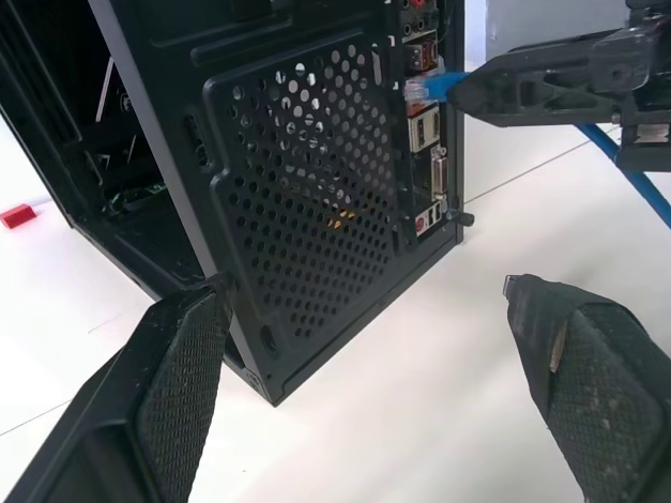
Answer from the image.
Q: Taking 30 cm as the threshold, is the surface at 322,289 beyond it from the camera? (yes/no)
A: No
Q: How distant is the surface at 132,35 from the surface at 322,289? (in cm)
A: 14.1 cm
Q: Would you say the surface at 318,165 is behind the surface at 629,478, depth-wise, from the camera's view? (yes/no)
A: Yes
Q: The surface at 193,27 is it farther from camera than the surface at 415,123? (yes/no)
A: No
